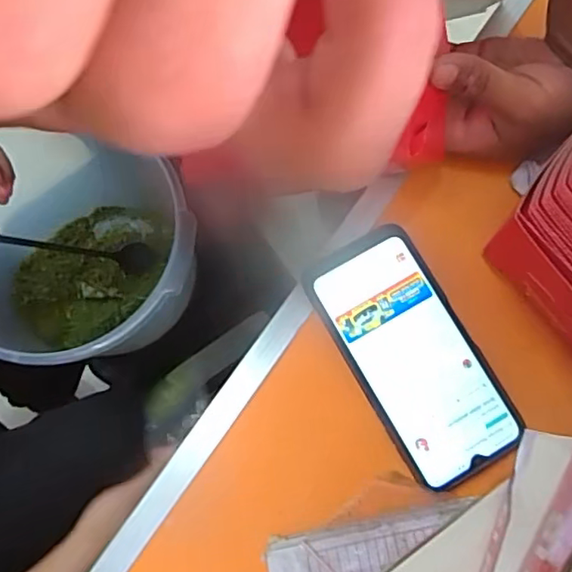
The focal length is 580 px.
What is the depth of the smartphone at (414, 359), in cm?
37.7
